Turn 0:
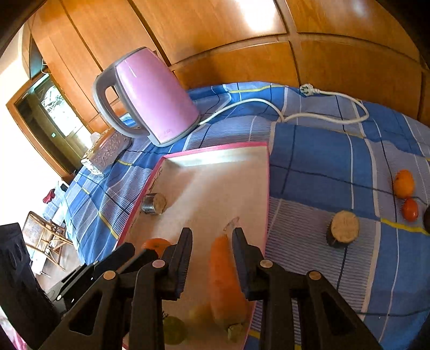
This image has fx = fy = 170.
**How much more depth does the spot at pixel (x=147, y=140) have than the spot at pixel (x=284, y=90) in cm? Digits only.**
15.0

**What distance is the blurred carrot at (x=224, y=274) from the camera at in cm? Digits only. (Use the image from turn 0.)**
13.1

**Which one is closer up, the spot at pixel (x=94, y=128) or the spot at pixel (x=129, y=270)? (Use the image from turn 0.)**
spot at pixel (x=129, y=270)

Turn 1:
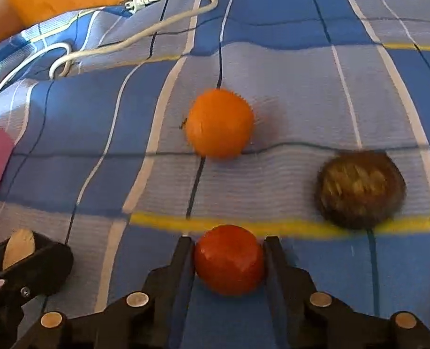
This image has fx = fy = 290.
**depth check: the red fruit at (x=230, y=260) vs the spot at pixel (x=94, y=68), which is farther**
spot at pixel (x=94, y=68)

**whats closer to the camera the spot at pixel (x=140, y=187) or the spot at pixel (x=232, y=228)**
spot at pixel (x=232, y=228)

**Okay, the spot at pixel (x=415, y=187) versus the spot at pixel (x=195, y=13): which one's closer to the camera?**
spot at pixel (x=415, y=187)

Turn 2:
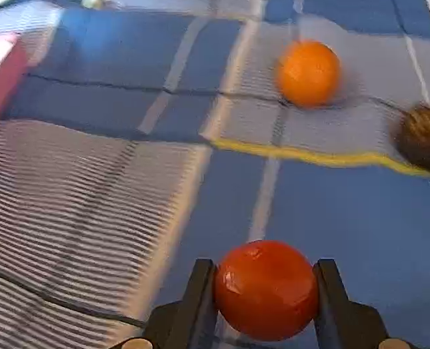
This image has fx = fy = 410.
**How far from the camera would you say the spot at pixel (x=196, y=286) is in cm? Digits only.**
10.5

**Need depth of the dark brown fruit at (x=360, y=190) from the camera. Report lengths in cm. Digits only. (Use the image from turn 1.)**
11.2

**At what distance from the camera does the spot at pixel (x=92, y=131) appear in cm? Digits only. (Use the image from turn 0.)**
111.3

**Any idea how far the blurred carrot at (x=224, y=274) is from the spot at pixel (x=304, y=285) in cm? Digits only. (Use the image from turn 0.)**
8.1

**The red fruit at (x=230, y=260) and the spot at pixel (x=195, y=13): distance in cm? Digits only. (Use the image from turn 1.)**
22.3

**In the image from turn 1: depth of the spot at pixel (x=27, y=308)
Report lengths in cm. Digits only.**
13.7

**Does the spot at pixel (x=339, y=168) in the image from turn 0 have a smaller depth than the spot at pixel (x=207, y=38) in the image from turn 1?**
yes

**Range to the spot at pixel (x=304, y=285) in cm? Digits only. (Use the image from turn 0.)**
6.4

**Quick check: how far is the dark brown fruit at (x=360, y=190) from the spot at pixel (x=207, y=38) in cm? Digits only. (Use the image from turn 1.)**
19.6

